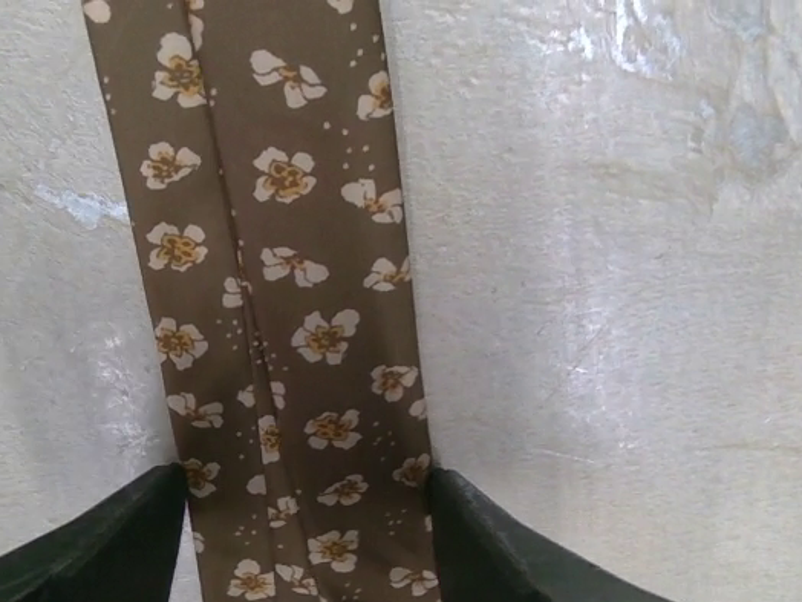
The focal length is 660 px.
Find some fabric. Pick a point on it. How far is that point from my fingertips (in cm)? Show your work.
Where the fingertips would meet: at (306, 479), depth: about 14.8 cm
Fabric: at (242, 80), depth: about 11.8 cm
Ahead = object depth - fingertip depth = 11.8 - 14.8 = -3.0 cm
Right of the fingertips: about -1.0 cm
Down from the fingertips: about -7.6 cm
Straight-line distance = sqrt(ahead^2 + right^2 + down^2) = sqrt((-3.0)^2 + (-1.0)^2 + (-7.6)^2) = 8.2 cm
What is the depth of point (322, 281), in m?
0.132
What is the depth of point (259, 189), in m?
0.125
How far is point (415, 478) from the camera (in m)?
0.150
